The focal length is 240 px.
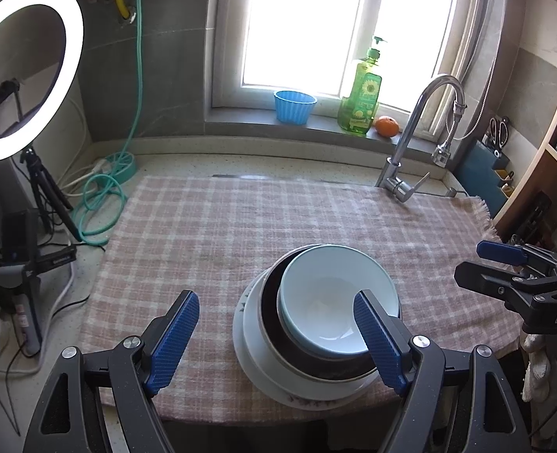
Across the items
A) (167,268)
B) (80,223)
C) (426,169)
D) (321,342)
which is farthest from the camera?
(426,169)

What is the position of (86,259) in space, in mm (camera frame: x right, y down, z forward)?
(-350, 60, 333)

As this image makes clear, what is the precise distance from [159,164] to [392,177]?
0.57 m

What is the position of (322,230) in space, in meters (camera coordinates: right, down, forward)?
(0.076, 0.006, 0.413)

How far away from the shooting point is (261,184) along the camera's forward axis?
48.4 cm

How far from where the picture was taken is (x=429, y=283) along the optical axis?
0.37m

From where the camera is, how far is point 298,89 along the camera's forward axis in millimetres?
628

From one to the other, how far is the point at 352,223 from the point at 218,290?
27.1 centimetres

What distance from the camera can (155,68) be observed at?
41.3 centimetres

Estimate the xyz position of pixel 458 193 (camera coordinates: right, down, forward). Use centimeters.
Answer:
(55.4, -10.1, 58.3)

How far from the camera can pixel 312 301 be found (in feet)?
0.66

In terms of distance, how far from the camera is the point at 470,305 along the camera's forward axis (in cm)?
34.1

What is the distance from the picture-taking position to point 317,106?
0.65 metres

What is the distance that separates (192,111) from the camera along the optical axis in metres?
0.52

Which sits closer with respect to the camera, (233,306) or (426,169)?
(233,306)

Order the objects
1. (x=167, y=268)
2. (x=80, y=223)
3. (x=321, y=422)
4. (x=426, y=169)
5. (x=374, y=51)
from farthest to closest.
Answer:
(x=426, y=169), (x=374, y=51), (x=80, y=223), (x=167, y=268), (x=321, y=422)

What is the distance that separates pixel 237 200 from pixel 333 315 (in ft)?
0.98

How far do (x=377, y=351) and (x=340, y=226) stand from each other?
0.35 metres

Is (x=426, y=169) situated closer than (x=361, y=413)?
No

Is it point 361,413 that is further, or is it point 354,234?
point 354,234

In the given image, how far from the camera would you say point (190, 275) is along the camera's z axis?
323 mm

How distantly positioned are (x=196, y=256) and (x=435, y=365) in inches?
13.29

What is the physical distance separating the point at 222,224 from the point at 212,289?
0.12 m
